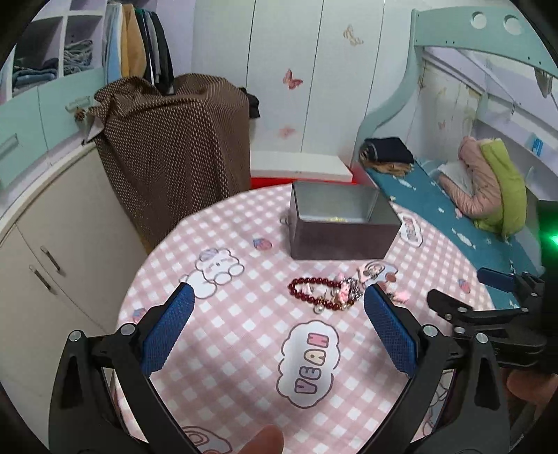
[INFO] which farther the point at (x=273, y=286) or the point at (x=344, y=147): The point at (x=344, y=147).
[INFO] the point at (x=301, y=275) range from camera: 265 mm.
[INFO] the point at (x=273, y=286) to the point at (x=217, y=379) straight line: 128 mm.
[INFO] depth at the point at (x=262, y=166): 1187 mm.
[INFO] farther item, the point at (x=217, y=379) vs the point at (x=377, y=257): The point at (x=377, y=257).
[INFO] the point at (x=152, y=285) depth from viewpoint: 229 mm.
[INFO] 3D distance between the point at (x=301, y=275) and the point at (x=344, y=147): 1342 mm.
